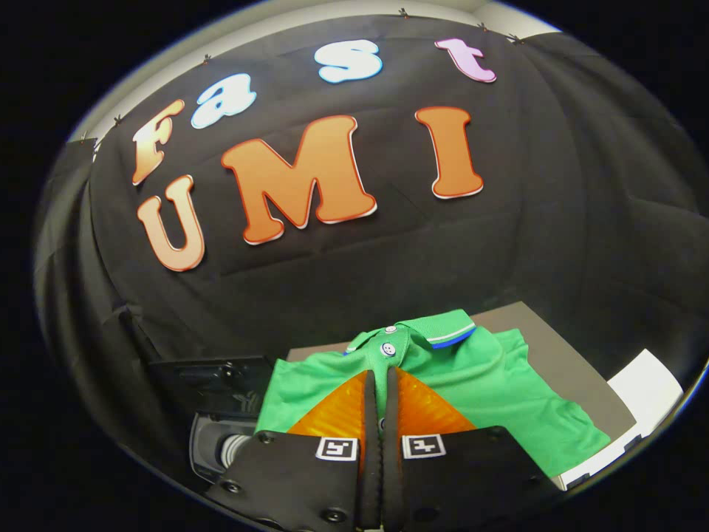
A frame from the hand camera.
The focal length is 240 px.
[request] If you measured straight from the grey table @ (566, 362) to pixel (266, 305) with a ruler, what would you get?
[A] 121 cm
[B] 75 cm
[C] 197 cm
[reply] [B] 75 cm
[request] What depth would a depth sensor at the camera report for the grey table @ (566, 362)?
[A] 9 cm
[B] 18 cm
[C] 2 cm
[D] 4 cm
[reply] [B] 18 cm
[request] What depth would a depth sensor at the camera report for pixel (447, 245)?
[A] 31 cm
[B] 65 cm
[reply] [B] 65 cm
[request] Estimate how far from the lens pixel (496, 144) is.
[A] 114 cm
[B] 55 cm
[C] 26 cm
[reply] [B] 55 cm
[request] Does the gap between the lens and pixel (266, 305) exceed 30 cm?
[A] No
[B] Yes
[reply] [B] Yes
